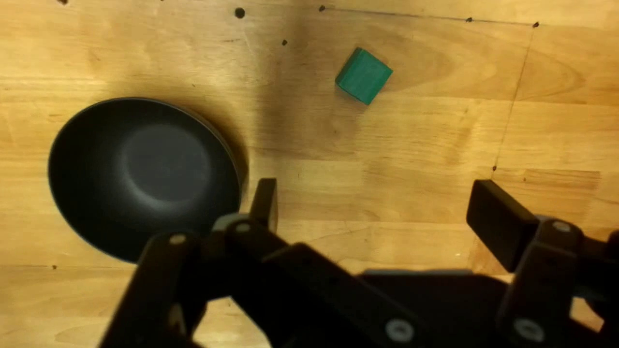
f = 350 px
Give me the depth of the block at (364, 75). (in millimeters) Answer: It's 341 mm away.
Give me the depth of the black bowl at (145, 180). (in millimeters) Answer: It's 393 mm away.
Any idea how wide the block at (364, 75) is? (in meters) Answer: That'd be about 0.042 m.
